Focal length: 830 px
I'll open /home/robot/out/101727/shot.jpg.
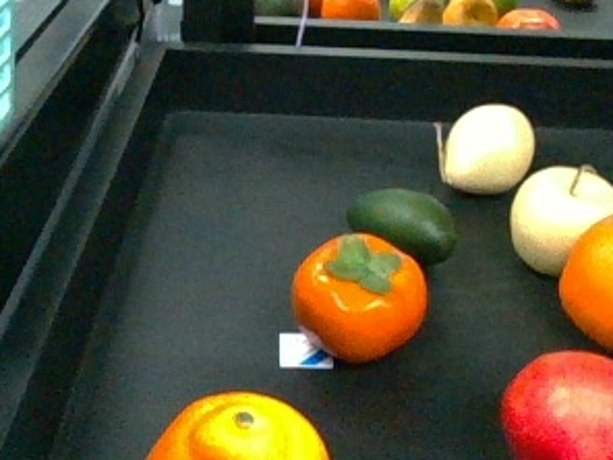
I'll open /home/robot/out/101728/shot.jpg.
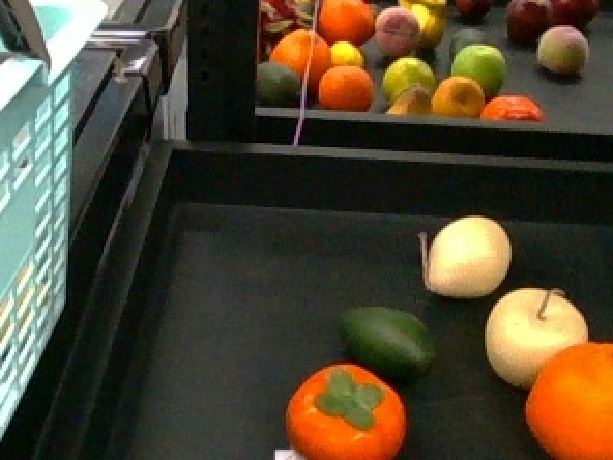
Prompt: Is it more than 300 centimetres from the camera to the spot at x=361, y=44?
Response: No.

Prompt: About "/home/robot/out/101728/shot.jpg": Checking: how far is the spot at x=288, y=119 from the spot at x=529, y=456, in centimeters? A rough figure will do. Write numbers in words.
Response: Fifty-two centimetres.

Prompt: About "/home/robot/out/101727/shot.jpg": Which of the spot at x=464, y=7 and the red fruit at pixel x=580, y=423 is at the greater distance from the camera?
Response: The spot at x=464, y=7.

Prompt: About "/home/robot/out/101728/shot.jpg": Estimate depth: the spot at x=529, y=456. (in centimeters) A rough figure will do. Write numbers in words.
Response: Sixty-six centimetres.

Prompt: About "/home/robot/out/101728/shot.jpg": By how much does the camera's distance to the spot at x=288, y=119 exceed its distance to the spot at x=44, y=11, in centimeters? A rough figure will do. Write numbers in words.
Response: Fifty-eight centimetres.

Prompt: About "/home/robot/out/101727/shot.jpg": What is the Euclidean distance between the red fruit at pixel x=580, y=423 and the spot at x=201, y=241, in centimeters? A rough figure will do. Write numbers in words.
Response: Thirty-seven centimetres.

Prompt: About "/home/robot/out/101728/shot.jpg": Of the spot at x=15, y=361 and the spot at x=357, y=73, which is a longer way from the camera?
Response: The spot at x=357, y=73.

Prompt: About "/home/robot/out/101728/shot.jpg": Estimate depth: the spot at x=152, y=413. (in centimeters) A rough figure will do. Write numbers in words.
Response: Sixty-seven centimetres.

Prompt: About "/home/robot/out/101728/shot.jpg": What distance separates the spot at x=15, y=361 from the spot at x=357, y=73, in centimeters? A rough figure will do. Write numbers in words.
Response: Eighty-three centimetres.

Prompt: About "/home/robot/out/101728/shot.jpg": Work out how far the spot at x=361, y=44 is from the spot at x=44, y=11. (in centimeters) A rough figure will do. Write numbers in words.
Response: One hundred one centimetres.

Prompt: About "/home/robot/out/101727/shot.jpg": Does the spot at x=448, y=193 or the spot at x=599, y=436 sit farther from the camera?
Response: The spot at x=448, y=193.

